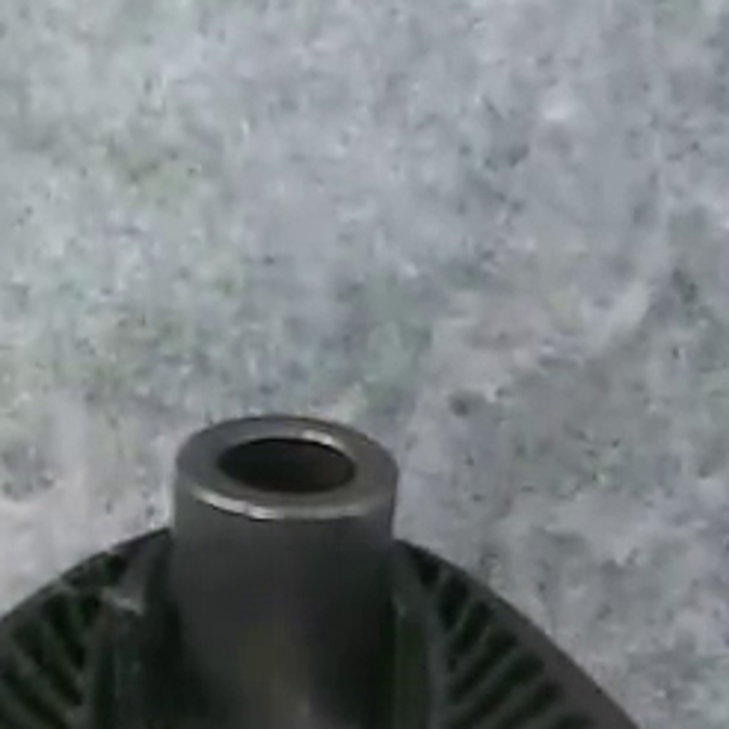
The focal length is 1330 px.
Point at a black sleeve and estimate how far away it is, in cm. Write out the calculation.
Position in the image: (280, 629)
Endpoints: (178, 638), (391, 642)
Size in the image = sqrt((391 - 178)^2 + (642 - 638)^2) = 213 px
Real size ≈ 1.9 cm
Depth = focal length * real size / size in the image = 1330 * 1.9 / 213 = 11.9 cm
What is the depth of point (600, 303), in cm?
14.9
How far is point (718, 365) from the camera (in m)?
0.150
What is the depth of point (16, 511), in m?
0.145
